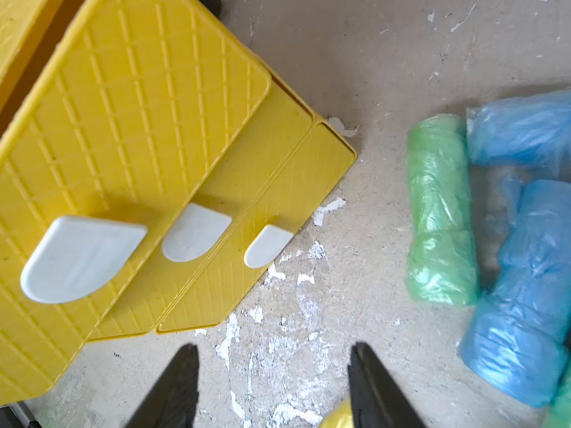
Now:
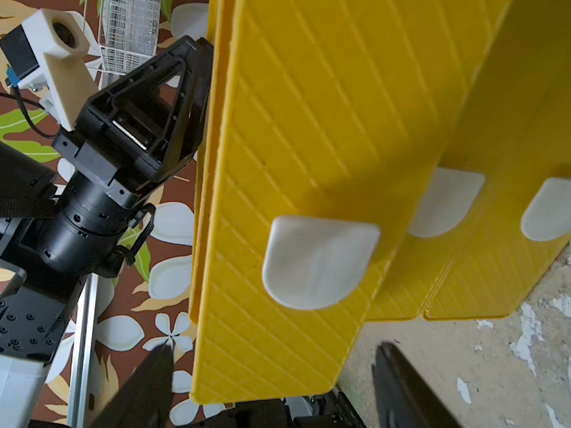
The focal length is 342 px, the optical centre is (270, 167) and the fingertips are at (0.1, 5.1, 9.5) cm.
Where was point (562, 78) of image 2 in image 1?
[288, 160]
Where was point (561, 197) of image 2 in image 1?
[271, 238]
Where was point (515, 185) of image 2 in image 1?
[247, 226]
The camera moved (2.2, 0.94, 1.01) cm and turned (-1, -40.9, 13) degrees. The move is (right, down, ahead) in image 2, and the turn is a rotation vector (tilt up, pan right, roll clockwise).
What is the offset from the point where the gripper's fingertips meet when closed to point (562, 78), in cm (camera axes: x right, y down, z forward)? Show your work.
Same point in image 1: (288, 160)
Lens distortion: small, but non-square pixels can throw off triangulation
Depth by eye ≈ 14.8 cm
Right of the camera ≈ 12.7 cm
Down from the camera ≈ -3.6 cm
From the fingertips = (right, down, depth) - fingertips = (12.7, -3.6, 14.8) - (0.1, 5.1, 9.5) = (12.6, -8.7, 5.3) cm
Would the fingertips close on that exact spot? no
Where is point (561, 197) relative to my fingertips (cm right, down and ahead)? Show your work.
Same point in image 1: (271, 238)
Lens distortion: small, but non-square pixels can throw off triangulation
Depth by eye ≈ 17.6 cm
Right of the camera = (x - centre x) * depth / focal length = (561 - 270) * 17.6 / 342 = 15.0 cm
Down from the camera = (y - centre y) * depth / focal length = (197 - 167) * 17.6 / 342 = 1.5 cm
From the fingertips = (right, down, depth) - fingertips = (15.0, 1.5, 17.6) - (0.1, 5.1, 9.5) = (14.9, -3.6, 8.1) cm
Would the fingertips close on that exact spot? no
